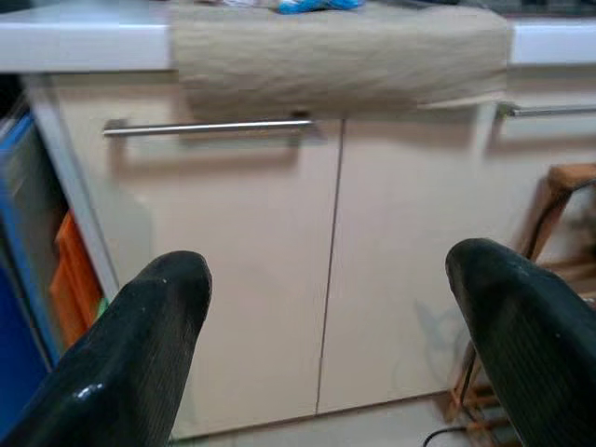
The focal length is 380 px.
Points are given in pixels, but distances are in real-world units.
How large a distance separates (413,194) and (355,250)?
12.0 cm

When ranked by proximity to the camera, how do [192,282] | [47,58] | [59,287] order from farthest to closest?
[59,287]
[47,58]
[192,282]

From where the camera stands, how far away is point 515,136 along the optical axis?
51.2 cm

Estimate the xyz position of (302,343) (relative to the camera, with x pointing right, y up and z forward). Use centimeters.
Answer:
(-0.1, -21.7, 69.2)

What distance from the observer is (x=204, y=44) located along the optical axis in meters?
0.363

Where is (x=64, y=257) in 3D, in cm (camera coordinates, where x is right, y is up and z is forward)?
(-29.3, -4.1, 46.1)

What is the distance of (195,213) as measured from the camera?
1.592 ft

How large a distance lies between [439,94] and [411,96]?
3.6 cm

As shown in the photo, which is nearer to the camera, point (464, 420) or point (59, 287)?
point (59, 287)

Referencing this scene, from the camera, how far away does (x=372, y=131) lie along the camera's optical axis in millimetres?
471

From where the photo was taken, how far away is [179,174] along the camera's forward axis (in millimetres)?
449

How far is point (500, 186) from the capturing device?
1.837 ft

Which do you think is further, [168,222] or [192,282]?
[168,222]

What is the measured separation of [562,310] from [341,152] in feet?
1.403

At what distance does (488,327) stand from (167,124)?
39.6cm

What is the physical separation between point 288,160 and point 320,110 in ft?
0.258

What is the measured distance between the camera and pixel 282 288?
1.965 feet

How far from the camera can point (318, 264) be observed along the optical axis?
0.584m

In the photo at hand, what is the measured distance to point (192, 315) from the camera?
86 millimetres

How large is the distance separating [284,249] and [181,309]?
1.558ft

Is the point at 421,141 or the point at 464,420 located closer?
the point at 421,141

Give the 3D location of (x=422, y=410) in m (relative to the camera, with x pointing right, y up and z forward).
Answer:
(0.280, -0.437, 0.886)

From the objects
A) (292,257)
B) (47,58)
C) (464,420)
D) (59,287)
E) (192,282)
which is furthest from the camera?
(464,420)
